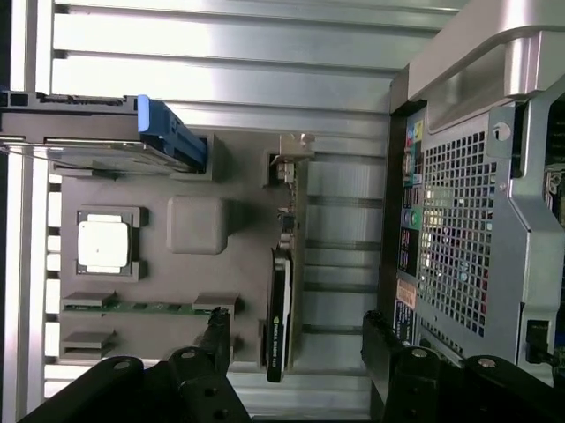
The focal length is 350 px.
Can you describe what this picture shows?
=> A grey board holding computer parts lies on a ribbed metal surface beside a silver computer case, with black gripper parts along the bottom edge.
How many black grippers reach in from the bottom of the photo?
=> There are two black grippers.
Estimate depth: the point located at x=477, y=220. Use inches. Round it. Just the number.
=> 8
What's the z-distance of pixel x=134, y=70 from the camera? Use inches. Round it. Just the number.
=> 12
Now determine: pixel x=419, y=18 or the point located at x=199, y=226, which is farther from the camera?
=> pixel x=419, y=18
depth from camera for pixel x=502, y=254
Use inches. Round it. Just the number.
=> 7
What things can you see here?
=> Computer parts, a grey board, a silver computer case, black grippers, a ribbed metal surface
